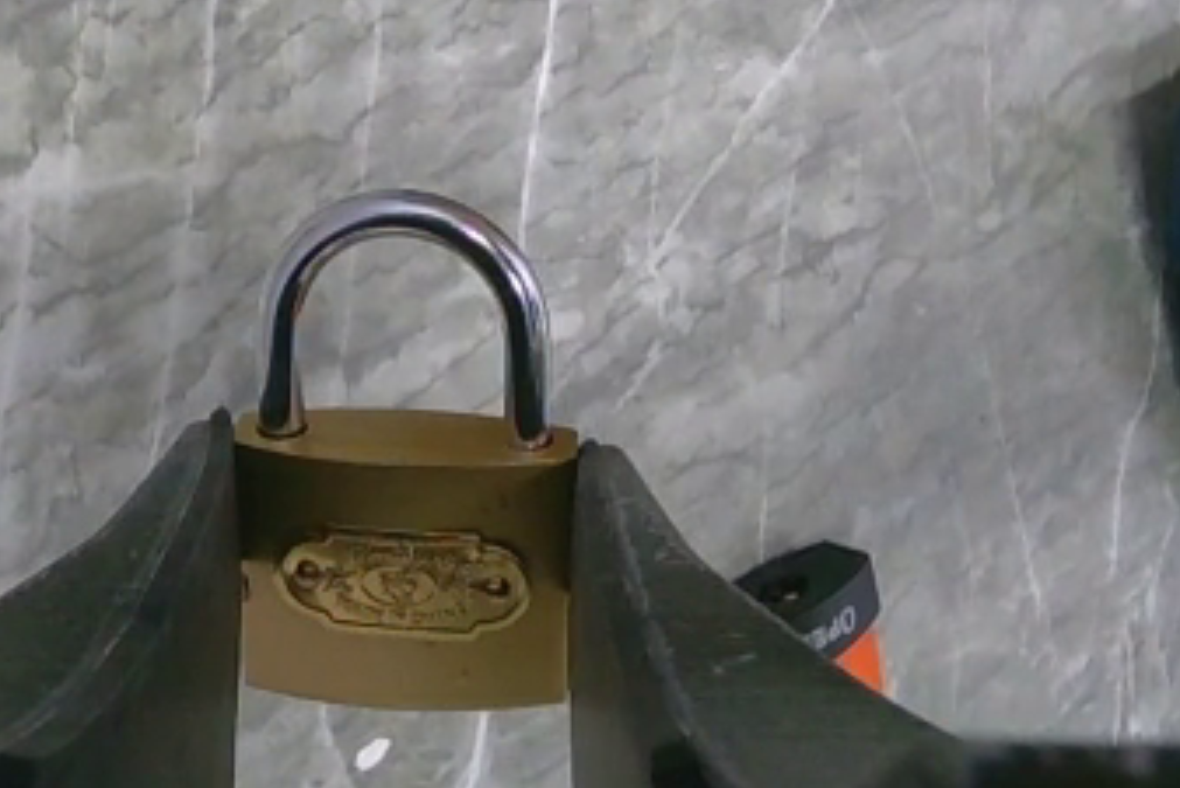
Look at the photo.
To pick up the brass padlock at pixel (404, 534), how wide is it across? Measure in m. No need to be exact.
0.03 m.
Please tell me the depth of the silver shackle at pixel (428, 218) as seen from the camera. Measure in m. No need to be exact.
0.14 m.
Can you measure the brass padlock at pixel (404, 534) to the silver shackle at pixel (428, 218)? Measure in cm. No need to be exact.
3 cm.
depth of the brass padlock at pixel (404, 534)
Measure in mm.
142 mm.
